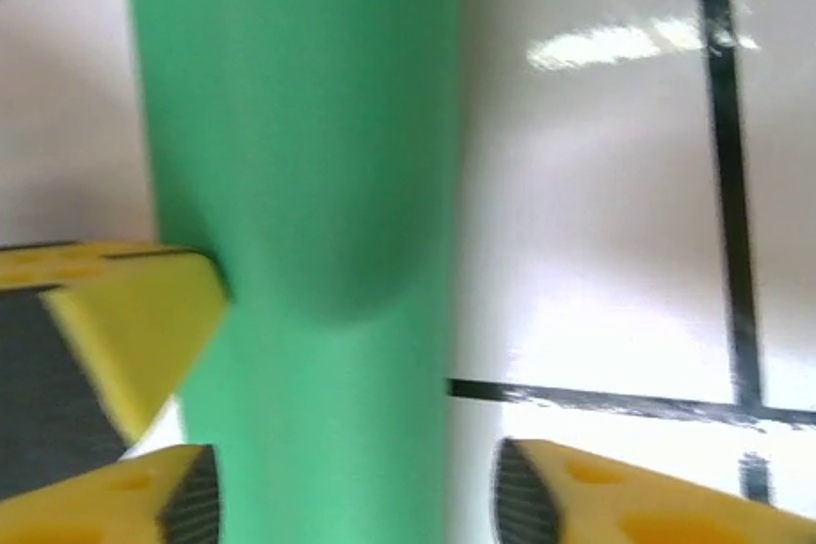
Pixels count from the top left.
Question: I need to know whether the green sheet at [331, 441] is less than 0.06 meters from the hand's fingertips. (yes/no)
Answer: Yes.

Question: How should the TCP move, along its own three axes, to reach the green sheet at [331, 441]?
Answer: Left: 0.005 meters; down: 0.022 meters; forward: 0.029 meters.

